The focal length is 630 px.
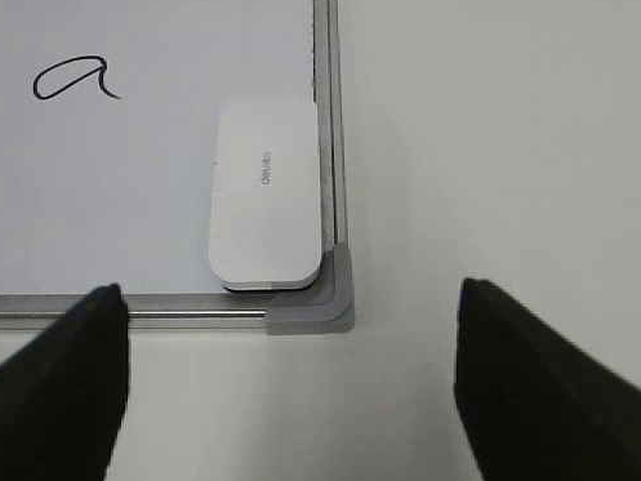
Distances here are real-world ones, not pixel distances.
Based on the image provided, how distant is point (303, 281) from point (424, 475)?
0.106 metres

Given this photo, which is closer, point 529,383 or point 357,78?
point 529,383

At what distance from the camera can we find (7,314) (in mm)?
337

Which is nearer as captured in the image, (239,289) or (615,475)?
(615,475)

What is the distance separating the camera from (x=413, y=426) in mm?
318

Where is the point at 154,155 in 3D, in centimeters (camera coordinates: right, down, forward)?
(-10.6, -5.4, 39.8)

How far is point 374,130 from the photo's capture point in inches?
16.23

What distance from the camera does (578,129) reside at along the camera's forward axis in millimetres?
410

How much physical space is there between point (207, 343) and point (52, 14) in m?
0.299

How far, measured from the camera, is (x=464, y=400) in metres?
0.117

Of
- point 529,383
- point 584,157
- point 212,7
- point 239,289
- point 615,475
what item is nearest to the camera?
point 615,475

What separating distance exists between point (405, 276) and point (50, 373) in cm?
28.4

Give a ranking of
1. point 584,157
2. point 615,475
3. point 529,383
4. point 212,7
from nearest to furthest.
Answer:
point 615,475, point 529,383, point 584,157, point 212,7

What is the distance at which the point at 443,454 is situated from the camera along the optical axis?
31.1cm

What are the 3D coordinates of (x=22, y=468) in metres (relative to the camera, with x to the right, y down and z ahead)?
(-0.036, 0.027, 0.078)

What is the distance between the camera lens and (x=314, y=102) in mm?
388

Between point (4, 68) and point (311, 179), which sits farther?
point (4, 68)

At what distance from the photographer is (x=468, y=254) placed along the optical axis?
365mm

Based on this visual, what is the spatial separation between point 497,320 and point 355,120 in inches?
12.94

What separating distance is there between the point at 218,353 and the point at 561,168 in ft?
0.769

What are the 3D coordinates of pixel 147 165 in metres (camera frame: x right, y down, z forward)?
(-0.109, -0.047, 0.394)

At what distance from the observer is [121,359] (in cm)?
11.6

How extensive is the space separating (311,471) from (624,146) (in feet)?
0.898
